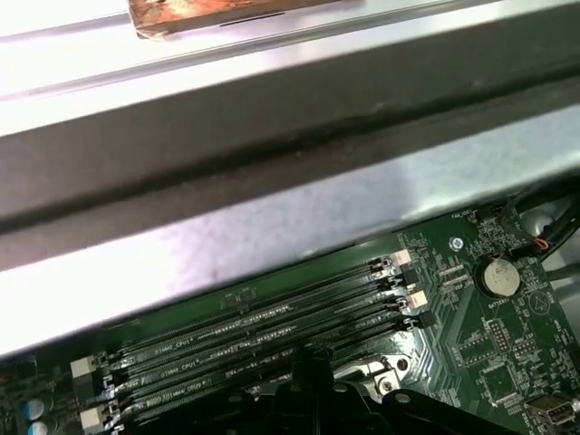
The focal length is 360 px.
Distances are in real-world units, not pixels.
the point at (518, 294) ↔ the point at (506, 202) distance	5.2cm
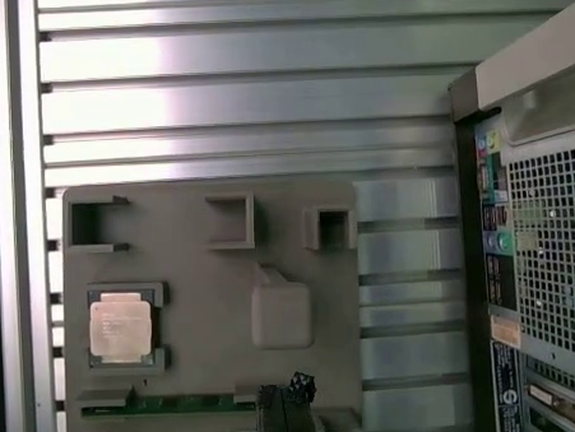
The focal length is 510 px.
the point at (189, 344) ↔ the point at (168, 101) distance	18.3cm
